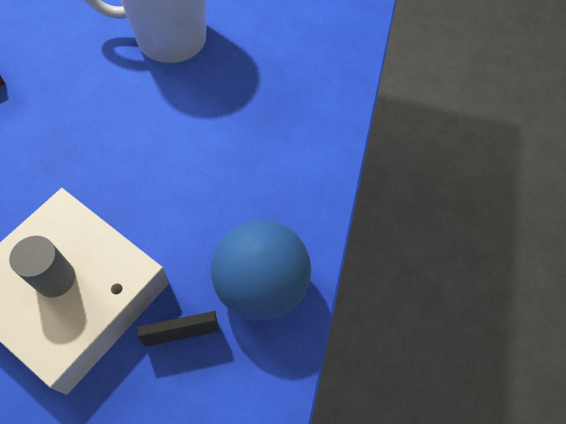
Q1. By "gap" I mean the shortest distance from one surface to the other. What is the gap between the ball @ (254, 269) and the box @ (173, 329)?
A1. About 0.007 metres.

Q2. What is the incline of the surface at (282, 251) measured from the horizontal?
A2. About 23°.

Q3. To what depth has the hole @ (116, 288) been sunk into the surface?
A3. About 0.013 metres.

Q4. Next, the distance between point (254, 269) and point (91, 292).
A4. About 0.109 metres.

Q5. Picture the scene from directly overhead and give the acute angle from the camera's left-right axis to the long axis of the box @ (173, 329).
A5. About 13°.

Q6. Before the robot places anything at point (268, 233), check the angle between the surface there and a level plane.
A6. About 24°.

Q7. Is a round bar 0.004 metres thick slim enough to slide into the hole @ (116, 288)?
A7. Yes.

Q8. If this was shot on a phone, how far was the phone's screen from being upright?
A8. About 64°.

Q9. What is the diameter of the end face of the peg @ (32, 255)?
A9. About 0.026 metres.

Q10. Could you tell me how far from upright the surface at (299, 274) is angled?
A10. About 38°.

